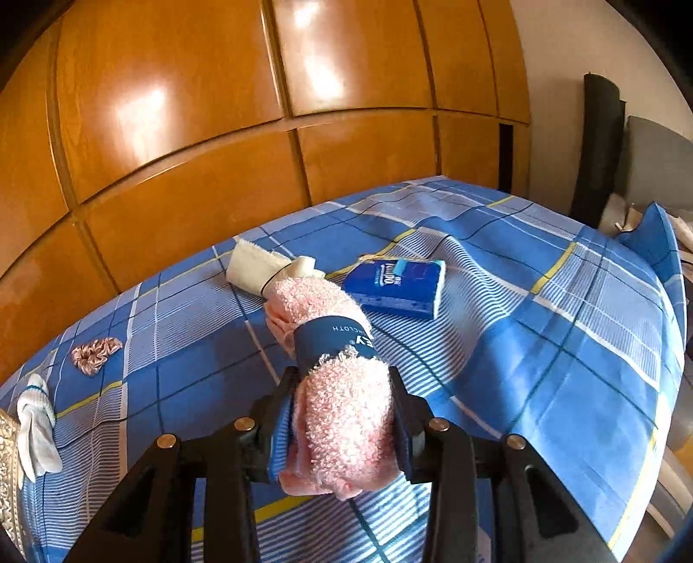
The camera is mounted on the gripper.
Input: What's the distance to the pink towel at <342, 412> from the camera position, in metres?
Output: 0.08
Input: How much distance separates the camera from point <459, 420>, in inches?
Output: 5
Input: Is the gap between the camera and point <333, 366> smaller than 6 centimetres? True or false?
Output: false
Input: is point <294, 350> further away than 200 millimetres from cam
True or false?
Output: false
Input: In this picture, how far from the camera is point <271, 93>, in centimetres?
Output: 33
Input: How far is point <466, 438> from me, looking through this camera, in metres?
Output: 0.07
